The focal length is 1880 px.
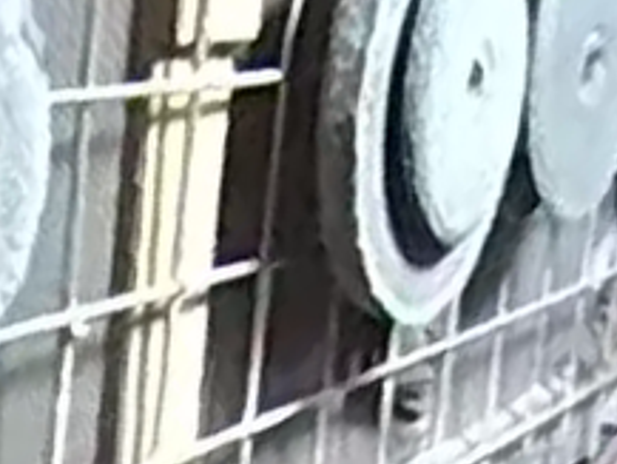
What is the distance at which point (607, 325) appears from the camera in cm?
87.7

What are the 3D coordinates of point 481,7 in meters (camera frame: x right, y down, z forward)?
(0.052, -0.067, 0.568)

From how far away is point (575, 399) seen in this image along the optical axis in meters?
0.84

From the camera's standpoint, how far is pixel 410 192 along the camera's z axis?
54.8 centimetres

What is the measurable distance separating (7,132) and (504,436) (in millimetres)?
427

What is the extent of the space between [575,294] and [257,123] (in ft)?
1.05

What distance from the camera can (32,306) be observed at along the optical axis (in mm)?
475

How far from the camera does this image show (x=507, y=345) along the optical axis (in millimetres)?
764

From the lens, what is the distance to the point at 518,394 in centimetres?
78.1

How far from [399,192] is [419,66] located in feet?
0.12

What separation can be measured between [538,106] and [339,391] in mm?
124

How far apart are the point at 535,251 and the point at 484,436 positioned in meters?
0.08

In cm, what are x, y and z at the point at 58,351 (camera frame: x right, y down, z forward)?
(-6.3, 3.0, 47.2)

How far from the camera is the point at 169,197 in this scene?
51.0 cm

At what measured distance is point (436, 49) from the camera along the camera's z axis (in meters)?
0.55

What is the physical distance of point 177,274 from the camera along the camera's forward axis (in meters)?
0.52

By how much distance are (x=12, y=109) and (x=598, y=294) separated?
0.51 m

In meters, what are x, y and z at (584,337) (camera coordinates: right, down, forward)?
(0.124, 0.047, 0.847)
